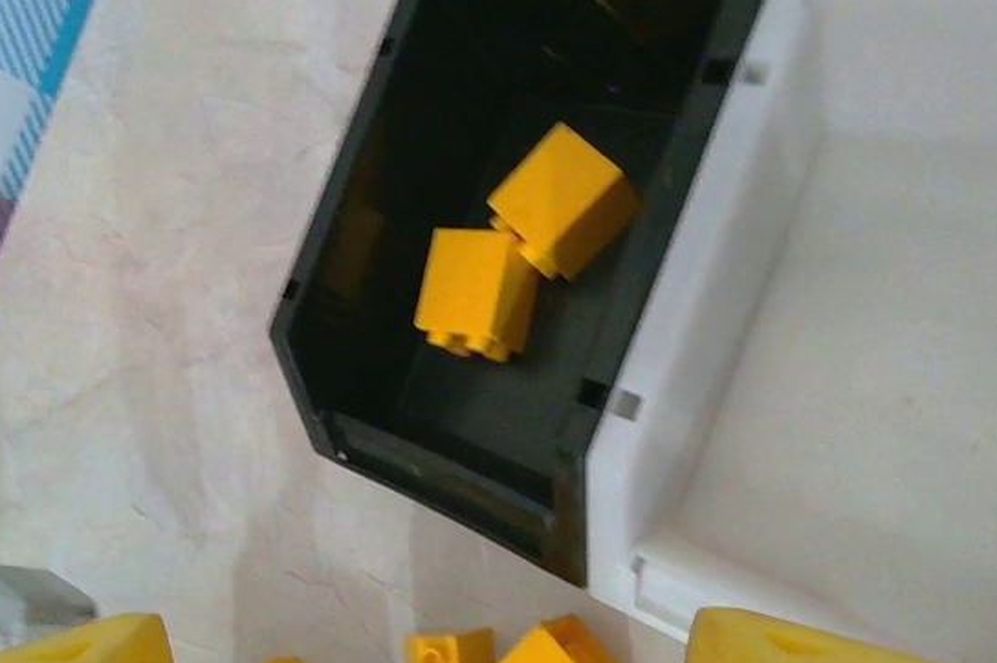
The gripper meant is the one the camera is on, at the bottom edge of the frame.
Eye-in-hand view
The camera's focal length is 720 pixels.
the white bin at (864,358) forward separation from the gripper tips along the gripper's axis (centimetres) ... 13
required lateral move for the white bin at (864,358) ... right
